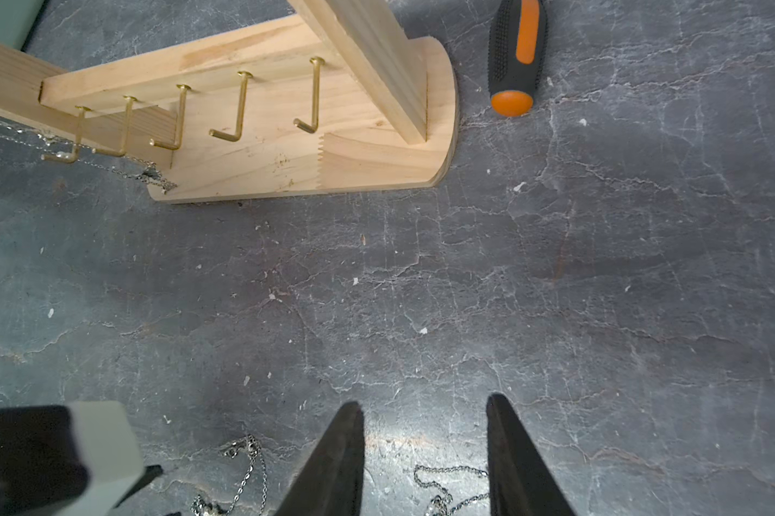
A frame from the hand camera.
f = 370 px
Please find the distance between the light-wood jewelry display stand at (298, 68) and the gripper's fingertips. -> About 0.154 metres straight-line.
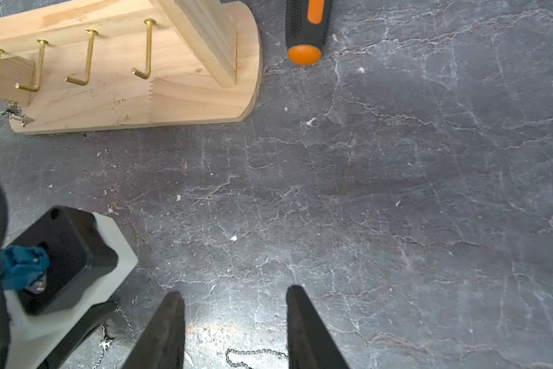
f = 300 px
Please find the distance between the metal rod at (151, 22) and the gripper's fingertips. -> About 0.145 metres straight-line.
